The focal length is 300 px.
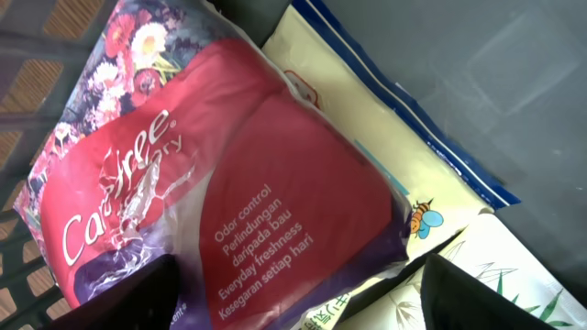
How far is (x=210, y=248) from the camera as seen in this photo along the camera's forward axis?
0.085m

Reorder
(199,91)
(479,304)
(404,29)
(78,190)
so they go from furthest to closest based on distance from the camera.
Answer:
(404,29)
(78,190)
(199,91)
(479,304)

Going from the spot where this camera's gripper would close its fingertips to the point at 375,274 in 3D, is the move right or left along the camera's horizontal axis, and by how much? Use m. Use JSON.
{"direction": "right", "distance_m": 0.022}

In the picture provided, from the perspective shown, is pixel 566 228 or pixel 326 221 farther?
pixel 566 228

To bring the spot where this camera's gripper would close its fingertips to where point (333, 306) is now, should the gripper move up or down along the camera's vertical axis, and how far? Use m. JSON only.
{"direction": "down", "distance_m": 0.032}

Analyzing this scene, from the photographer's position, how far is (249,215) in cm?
8.1

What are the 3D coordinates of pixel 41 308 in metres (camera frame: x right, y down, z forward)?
(-0.167, 0.094, 0.195)

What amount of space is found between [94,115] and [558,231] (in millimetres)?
213

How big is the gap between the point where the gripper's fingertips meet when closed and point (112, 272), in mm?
64

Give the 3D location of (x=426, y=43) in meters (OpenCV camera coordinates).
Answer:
(0.061, -0.057, 0.137)

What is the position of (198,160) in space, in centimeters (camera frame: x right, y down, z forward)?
(-2.8, -0.1, 8.6)

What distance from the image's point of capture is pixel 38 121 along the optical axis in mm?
118

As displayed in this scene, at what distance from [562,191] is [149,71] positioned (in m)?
0.186

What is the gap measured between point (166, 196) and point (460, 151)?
0.133 meters

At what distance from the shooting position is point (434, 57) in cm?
13.8

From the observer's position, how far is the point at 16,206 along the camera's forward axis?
0.444 ft

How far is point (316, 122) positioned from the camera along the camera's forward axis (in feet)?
0.282

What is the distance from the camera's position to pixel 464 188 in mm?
137

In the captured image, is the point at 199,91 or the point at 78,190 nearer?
the point at 199,91

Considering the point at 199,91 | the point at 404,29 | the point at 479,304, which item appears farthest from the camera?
the point at 404,29

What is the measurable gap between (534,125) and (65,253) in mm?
210

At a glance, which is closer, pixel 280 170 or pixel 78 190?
pixel 280 170

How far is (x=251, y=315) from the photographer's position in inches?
3.21

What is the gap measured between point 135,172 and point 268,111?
1.92 inches

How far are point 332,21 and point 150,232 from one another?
0.119m

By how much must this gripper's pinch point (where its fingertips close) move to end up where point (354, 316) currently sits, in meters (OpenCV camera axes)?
(0.036, 0.054, 0.078)

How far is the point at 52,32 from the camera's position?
0.093 meters
